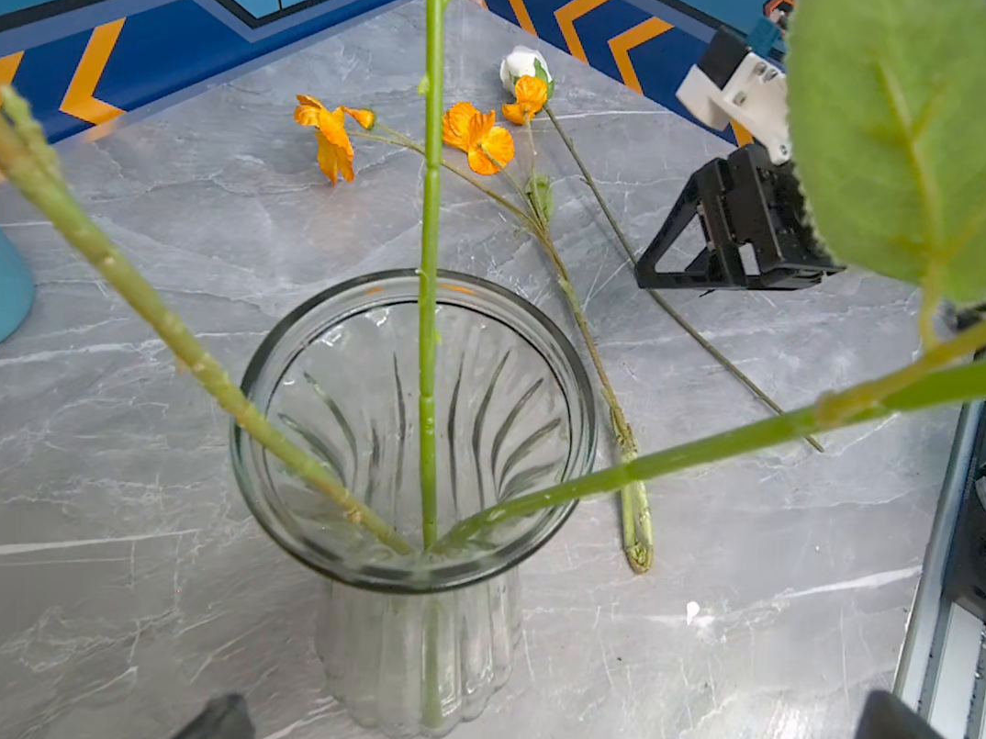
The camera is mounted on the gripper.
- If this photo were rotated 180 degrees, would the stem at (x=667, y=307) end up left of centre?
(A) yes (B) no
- A
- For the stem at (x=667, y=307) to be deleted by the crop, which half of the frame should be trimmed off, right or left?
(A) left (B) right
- B
